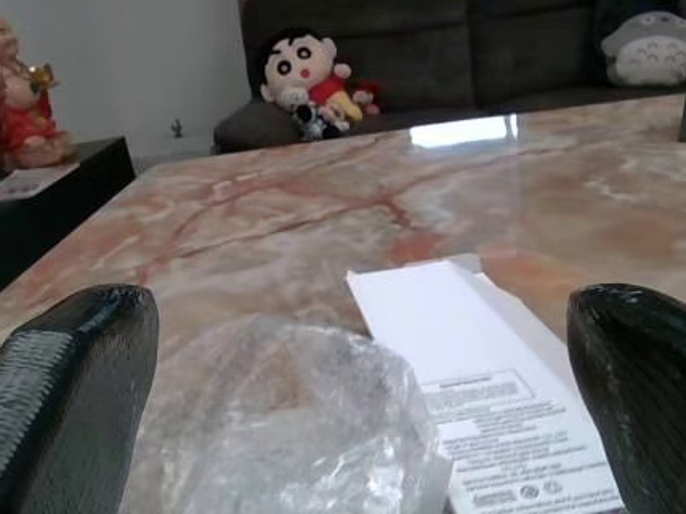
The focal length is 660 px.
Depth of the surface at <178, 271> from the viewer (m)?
0.528 m
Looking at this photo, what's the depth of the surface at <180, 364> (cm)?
30.3 cm
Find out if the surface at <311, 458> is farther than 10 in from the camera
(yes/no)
No
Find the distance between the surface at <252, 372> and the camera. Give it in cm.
25.0 cm
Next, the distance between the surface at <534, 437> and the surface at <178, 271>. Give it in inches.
14.5 in
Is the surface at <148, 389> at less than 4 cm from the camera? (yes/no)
No
